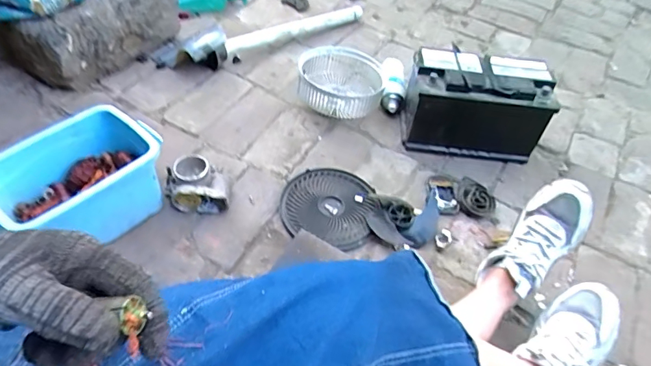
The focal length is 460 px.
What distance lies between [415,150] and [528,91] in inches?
10.56

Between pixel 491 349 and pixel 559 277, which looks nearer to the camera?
pixel 491 349

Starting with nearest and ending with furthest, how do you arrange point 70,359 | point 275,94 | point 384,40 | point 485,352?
point 70,359 < point 485,352 < point 275,94 < point 384,40

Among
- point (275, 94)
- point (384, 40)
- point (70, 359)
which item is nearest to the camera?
point (70, 359)

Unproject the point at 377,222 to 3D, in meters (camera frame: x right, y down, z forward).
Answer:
(0.104, 0.078, 0.912)

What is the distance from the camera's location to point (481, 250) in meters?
0.890

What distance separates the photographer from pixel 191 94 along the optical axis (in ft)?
3.720

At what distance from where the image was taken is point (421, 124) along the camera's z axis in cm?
104.2

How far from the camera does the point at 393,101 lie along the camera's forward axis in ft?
3.638

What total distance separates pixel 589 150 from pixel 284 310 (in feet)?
3.156

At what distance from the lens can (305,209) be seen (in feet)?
3.052

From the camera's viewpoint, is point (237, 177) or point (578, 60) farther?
point (578, 60)

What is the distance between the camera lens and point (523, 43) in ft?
4.339

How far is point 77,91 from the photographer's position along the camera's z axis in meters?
1.098

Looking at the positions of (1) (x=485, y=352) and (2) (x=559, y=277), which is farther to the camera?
(2) (x=559, y=277)

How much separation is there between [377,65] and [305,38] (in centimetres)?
23.7

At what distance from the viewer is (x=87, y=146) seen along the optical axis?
0.868 m

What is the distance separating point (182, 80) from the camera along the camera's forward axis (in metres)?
1.212

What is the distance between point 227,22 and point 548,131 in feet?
3.233

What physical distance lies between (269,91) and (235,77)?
119 millimetres

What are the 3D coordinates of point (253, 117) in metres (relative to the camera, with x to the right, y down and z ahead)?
(-0.179, -0.165, 1.141)

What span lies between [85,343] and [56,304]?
1.01 inches

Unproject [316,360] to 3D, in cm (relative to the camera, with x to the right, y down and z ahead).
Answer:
(-0.8, 14.9, 38.3)
